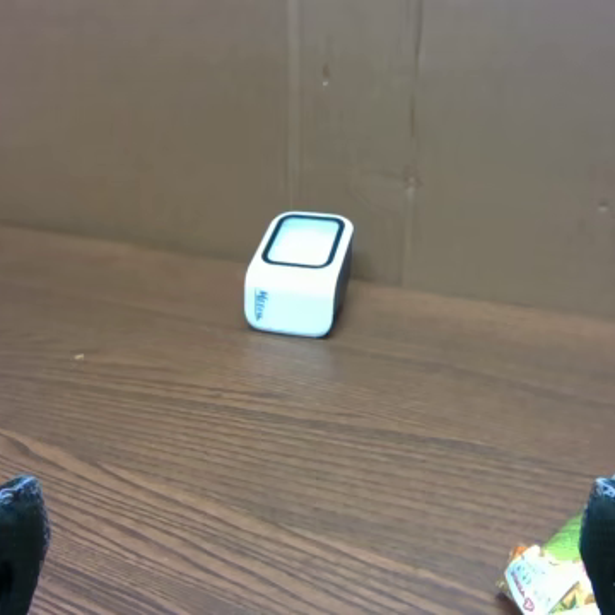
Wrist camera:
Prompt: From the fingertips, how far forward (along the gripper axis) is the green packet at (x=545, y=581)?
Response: 4 inches

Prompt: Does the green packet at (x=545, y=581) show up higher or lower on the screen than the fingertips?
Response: lower

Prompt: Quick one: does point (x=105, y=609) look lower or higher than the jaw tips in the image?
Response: lower

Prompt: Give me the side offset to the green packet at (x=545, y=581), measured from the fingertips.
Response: right: 4 inches

